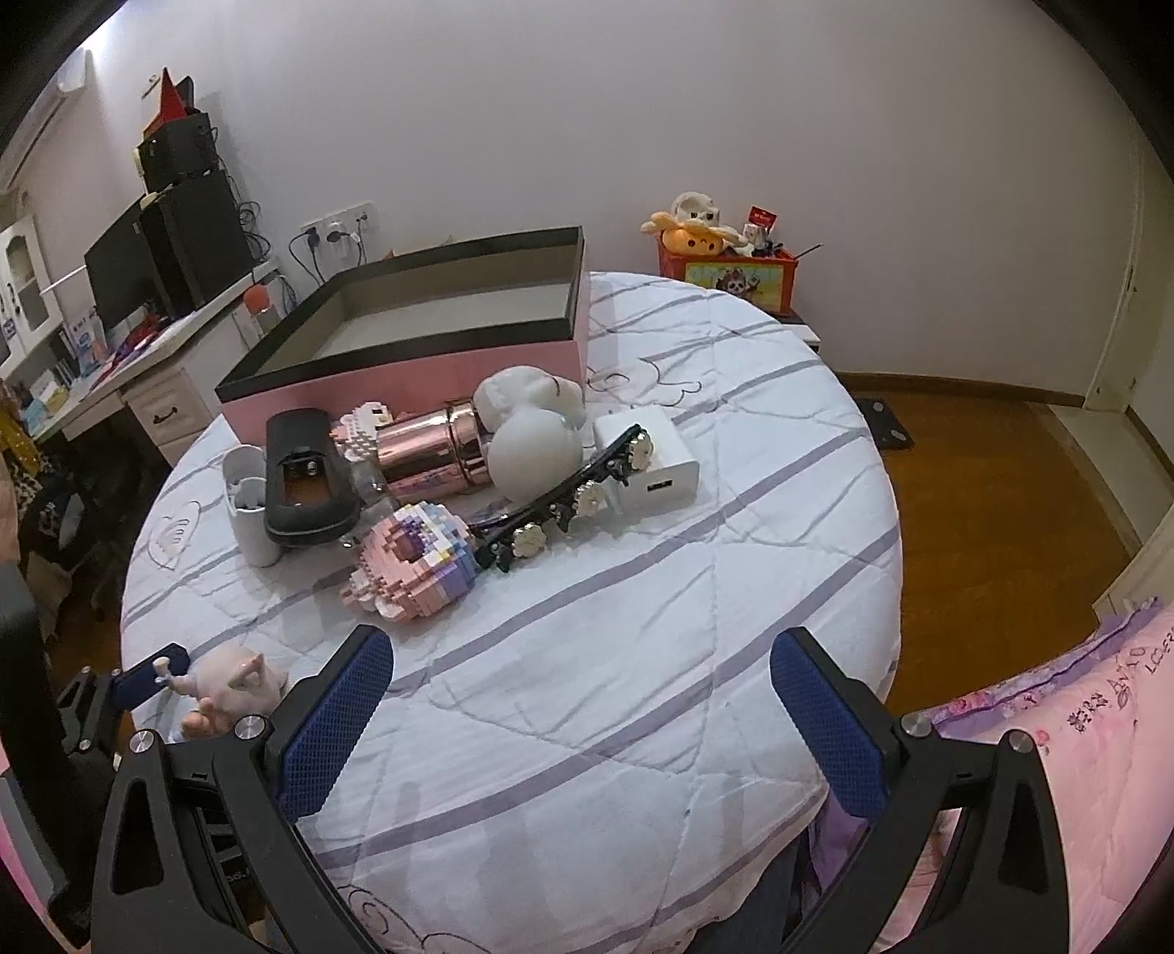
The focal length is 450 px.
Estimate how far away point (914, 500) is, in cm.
107.9
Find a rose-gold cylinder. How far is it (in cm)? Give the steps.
Pixel: (430, 455)
Opposite edges: (419, 415), (445, 496)
Size in the image = √((445 − 419)² + (496 − 415)²) = 85 px
True size ≈ 4.3 cm
Depth = focal length × true size ÷ size in the image = 450 × 4.3 ÷ 85 = 22.8 cm
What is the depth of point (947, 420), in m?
1.31
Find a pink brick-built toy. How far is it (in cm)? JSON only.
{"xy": [417, 561], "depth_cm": 17.7}
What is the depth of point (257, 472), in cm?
21.1
